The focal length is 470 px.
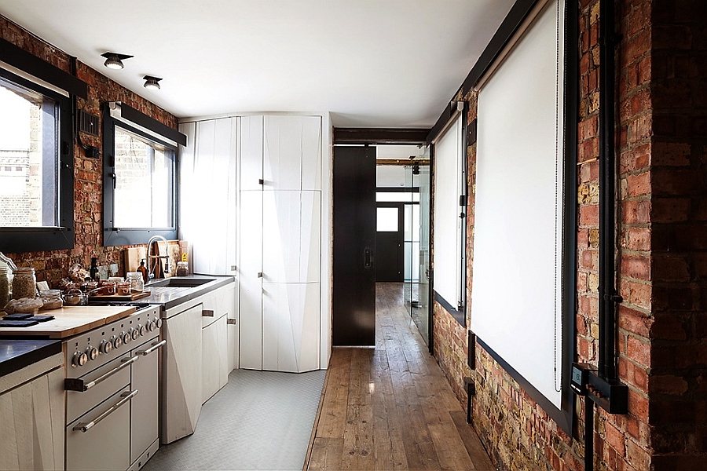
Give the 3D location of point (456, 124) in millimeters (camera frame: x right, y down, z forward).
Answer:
(836, -900, 3826)

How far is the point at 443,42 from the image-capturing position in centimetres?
283

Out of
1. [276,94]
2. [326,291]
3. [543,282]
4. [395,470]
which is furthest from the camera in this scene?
[326,291]

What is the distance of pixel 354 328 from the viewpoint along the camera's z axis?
18.3ft

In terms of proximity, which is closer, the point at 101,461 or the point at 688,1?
the point at 688,1

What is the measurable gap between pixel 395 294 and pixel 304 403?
6.42 metres

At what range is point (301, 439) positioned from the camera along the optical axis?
10.2 ft

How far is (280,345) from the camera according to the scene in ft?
15.0

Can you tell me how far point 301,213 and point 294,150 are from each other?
61 centimetres

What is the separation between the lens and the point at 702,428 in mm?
1332

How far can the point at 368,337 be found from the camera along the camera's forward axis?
555cm

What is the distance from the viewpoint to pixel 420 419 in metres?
3.40

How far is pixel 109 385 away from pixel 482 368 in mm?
2168

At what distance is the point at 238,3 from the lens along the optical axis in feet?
7.70

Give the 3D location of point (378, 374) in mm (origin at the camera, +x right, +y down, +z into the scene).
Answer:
(235, 1319, 4496)

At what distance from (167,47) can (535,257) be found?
2468 millimetres

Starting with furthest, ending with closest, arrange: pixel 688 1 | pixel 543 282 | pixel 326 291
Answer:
pixel 326 291, pixel 543 282, pixel 688 1

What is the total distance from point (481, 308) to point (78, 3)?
110 inches

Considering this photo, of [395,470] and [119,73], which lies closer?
[395,470]

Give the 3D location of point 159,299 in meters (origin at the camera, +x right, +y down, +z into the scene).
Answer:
(-1.25, 0.41, 3.03)

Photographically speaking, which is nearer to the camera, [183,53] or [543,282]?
[543,282]

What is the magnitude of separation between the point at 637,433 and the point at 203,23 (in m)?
2.66

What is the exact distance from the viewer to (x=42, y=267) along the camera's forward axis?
9.23 feet
